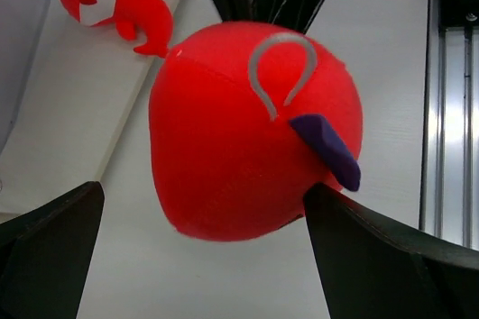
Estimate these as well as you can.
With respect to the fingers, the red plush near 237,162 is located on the right.
